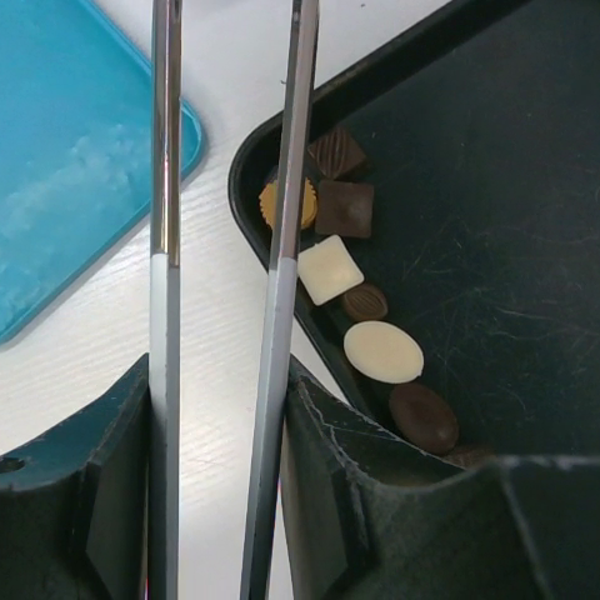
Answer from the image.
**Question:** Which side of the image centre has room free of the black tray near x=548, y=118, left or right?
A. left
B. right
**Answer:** A.

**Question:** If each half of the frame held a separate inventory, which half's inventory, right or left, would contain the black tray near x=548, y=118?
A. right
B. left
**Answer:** A.

